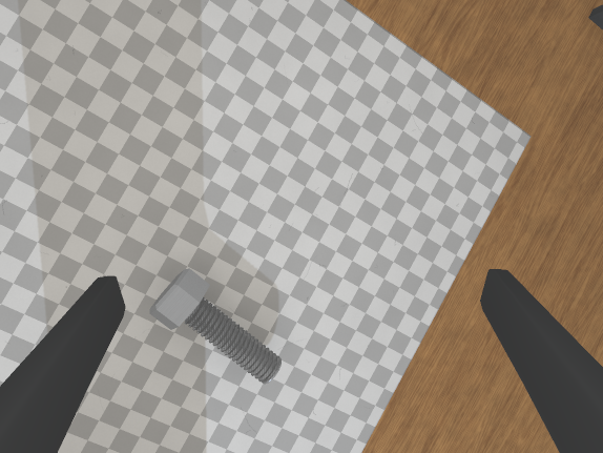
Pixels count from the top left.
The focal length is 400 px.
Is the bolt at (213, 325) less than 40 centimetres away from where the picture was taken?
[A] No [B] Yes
B
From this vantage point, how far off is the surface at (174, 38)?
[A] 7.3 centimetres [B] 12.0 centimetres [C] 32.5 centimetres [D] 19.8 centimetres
D
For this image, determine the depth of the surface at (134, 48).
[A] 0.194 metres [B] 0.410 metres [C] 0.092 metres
A
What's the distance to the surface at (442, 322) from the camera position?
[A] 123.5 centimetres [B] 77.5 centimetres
A
